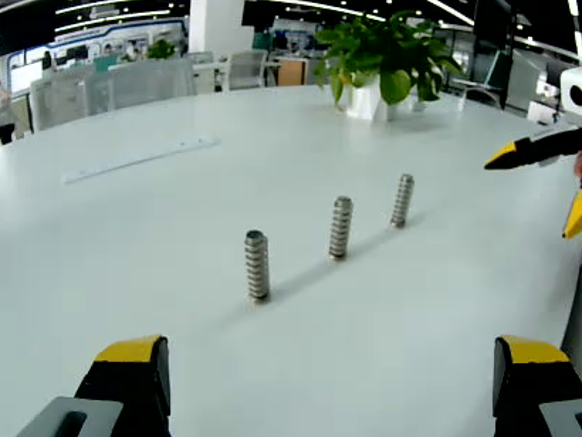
Query: Determine whether the spot at pixel (284, 112) is positioned at a distance of less than 40 centimetres from the camera. True or false?
Result: False
Query: Report the depth value at the spot at pixel (345, 56). [cm]
Result: About 64.7 centimetres
Query: The spot at pixel (280, 263) or the spot at pixel (232, 305), farther from camera?
Result: The spot at pixel (280, 263)
Query: Give me the range from the camera to the spot at pixel (415, 336). [cm]
Result: About 18.7 centimetres
